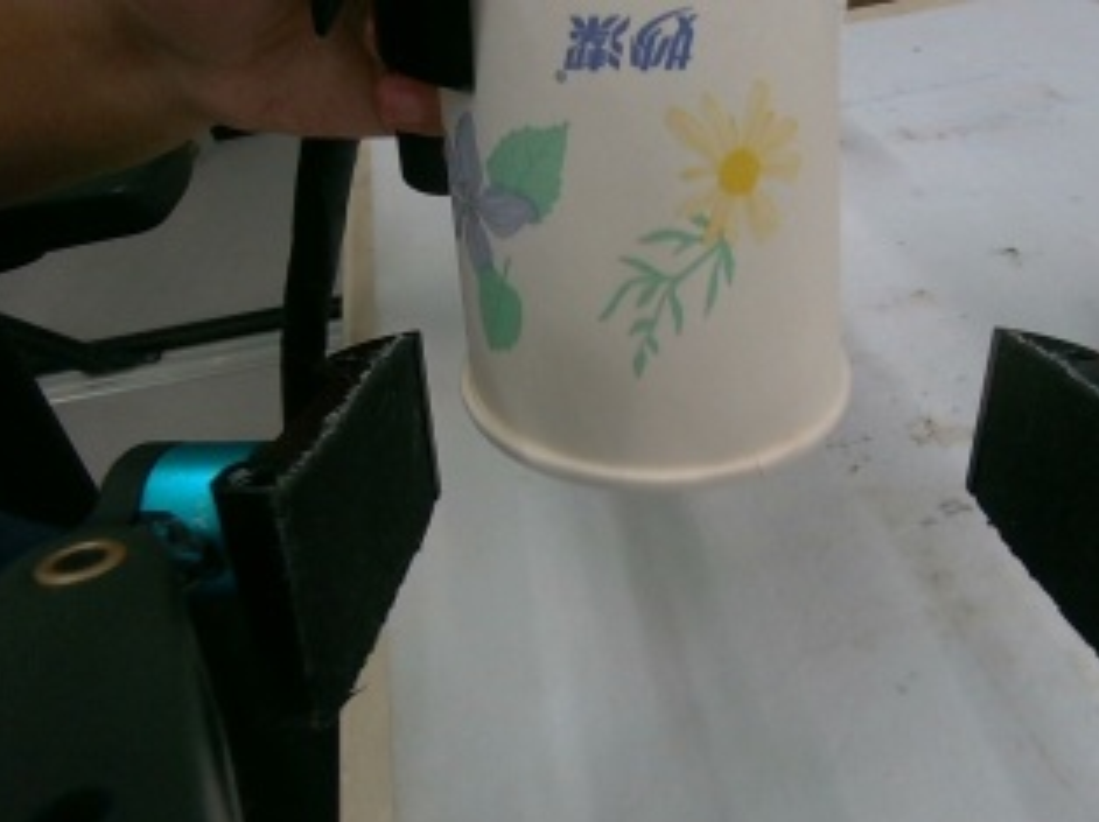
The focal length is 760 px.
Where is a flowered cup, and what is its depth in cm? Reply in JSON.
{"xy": [645, 124], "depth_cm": 9.2}
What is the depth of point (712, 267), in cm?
10.0
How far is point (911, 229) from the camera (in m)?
0.332
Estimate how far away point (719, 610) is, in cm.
20.2
